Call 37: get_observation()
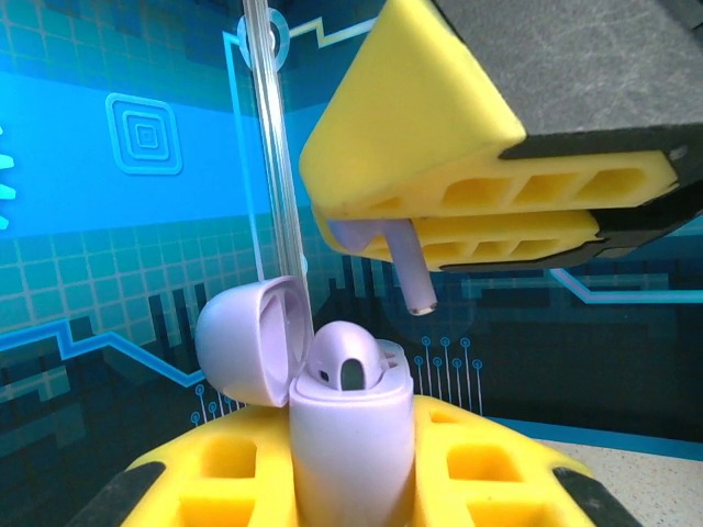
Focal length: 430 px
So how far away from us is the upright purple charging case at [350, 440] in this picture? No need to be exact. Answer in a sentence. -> The picture puts the upright purple charging case at [350, 440] at a depth of 69 mm.
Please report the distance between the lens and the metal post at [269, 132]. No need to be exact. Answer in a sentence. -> Along the camera's viewing axis, the metal post at [269, 132] is 848 mm out.
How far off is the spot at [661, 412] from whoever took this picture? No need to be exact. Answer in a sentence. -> As far as I can tell, the spot at [661, 412] is 626 mm from the camera.
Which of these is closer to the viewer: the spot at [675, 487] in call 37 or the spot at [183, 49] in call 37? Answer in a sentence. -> Of the spot at [675, 487] in call 37 and the spot at [183, 49] in call 37, the shallower in depth is the spot at [675, 487] in call 37.
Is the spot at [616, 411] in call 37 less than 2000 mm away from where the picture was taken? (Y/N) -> Y
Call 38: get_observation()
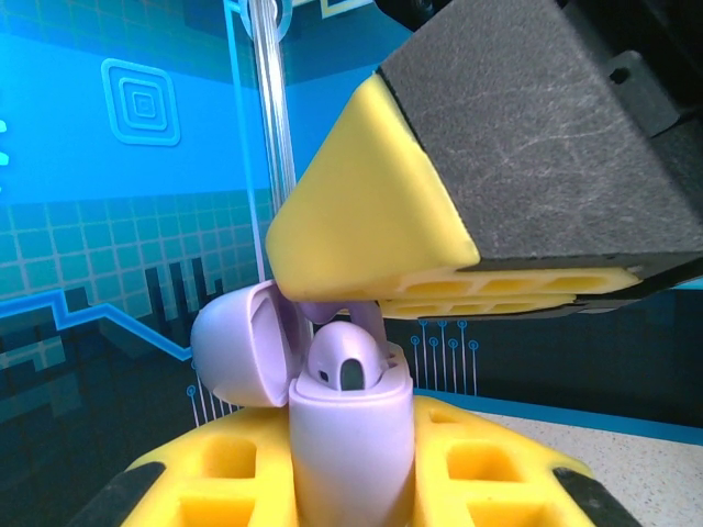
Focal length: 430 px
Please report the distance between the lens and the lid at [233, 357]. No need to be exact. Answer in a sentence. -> The lid at [233, 357] lies at roughly 78 mm from the camera.
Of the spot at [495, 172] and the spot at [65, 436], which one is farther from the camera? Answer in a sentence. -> Of the two, the spot at [65, 436] and the spot at [495, 172], the farther is the spot at [65, 436].
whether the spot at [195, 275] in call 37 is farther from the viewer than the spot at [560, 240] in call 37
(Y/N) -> Y
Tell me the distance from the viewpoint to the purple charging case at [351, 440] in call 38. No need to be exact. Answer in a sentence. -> Seen from the camera, the purple charging case at [351, 440] in call 38 lies at a depth of 68 mm.
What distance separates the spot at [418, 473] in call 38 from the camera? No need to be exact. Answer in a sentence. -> The z-distance from the camera to the spot at [418, 473] in call 38 is 70 mm.
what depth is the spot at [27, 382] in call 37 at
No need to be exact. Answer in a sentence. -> The spot at [27, 382] in call 37 sits 492 mm from the camera.
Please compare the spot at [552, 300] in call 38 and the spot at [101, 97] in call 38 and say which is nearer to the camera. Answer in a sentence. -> From the camera's viewpoint, the closer of the spot at [552, 300] in call 38 and the spot at [101, 97] in call 38 is the spot at [552, 300] in call 38.
